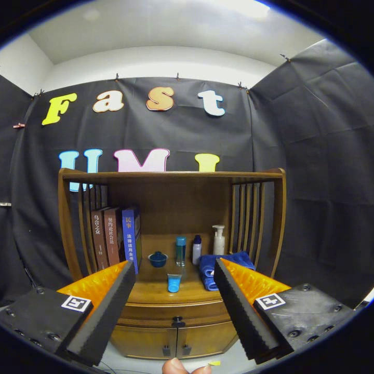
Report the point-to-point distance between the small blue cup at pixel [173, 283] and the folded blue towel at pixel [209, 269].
11.6 cm
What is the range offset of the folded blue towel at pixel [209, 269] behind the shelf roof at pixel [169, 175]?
8.4 cm
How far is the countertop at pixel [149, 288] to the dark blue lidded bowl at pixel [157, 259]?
15.7 cm
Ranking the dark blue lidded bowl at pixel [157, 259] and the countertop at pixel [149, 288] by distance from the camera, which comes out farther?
the dark blue lidded bowl
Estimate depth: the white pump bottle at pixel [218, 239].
61.2 cm
